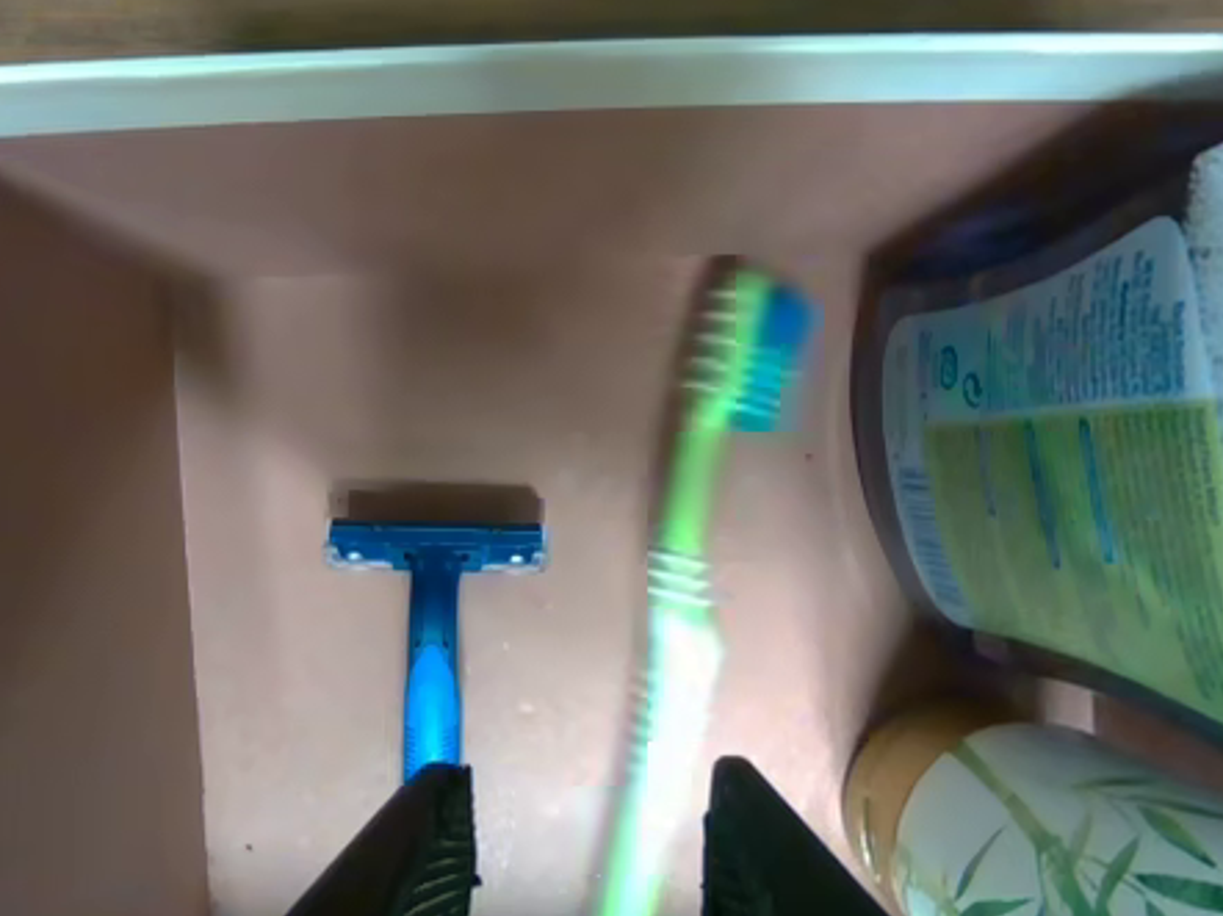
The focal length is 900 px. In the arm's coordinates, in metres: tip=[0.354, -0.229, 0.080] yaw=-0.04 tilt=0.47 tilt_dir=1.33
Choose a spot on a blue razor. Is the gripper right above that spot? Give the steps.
Blue razor: pixel (438, 552)
Spot straight below the gripper: (516, 656)
Gap right in the image ≈ -0.016 m
Gap up in the image ≈ 0.021 m
Image right, in the arm's axes = (cos(yaw), sin(yaw)) = (cos(-0.04), sin(-0.04)) = (0.999, -0.040)
Image up, in the arm's axes = (-sin(yaw), cos(yaw)) = (0.040, 0.999)
Move = gap right × image right + gap up × image up = -0.016 × (0.999, -0.040) + 0.021 × (0.040, 0.999) = (-0.015, 0.022) m
New position = tip + move = (0.354, -0.229) + (-0.015, 0.022) = (0.339, -0.207) m
Length of the move = √((-0.015)² + 0.022²) = 0.027 m
Lined up (within 0.02 m)? 0.027 ≥ 0.02, so no
